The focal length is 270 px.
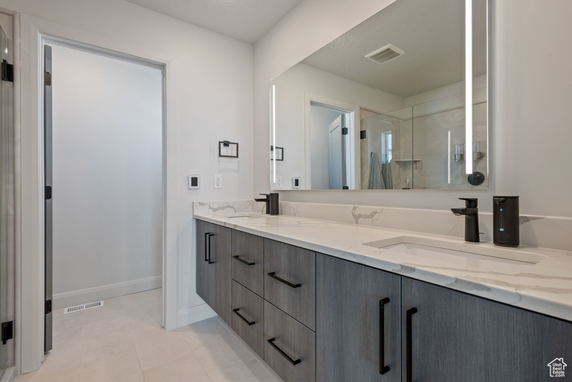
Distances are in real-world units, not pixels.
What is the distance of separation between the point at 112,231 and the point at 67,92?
133 cm

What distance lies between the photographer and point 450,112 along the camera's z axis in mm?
1151

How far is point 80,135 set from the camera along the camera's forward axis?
2484 mm

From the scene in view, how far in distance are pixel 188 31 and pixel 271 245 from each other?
1923 mm

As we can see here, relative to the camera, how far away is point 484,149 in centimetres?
106

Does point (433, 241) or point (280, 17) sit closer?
point (433, 241)

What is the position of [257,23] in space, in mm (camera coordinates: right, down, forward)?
(-227, -1347, 2191)

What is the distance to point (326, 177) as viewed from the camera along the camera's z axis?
178cm

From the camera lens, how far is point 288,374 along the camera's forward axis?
44.2 inches

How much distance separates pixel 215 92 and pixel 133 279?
2021 millimetres

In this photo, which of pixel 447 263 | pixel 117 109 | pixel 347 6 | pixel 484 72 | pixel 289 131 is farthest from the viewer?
pixel 117 109

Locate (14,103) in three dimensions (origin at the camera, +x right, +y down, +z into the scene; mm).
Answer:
(-1564, -502, 1564)

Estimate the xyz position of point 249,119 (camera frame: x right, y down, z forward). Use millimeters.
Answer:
(-330, -655, 2490)

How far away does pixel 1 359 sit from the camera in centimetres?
144

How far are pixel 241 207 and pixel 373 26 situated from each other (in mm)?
1644

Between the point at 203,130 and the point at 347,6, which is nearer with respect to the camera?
the point at 347,6

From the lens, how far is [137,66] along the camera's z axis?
278cm

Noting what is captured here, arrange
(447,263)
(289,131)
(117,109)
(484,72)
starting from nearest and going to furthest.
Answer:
(447,263) < (484,72) < (289,131) < (117,109)

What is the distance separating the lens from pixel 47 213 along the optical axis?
1724mm

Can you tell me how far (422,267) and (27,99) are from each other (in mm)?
2191

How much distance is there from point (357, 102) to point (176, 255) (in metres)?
1.70

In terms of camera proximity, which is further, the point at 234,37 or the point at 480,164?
the point at 234,37

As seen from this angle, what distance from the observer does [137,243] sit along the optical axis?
9.13 feet
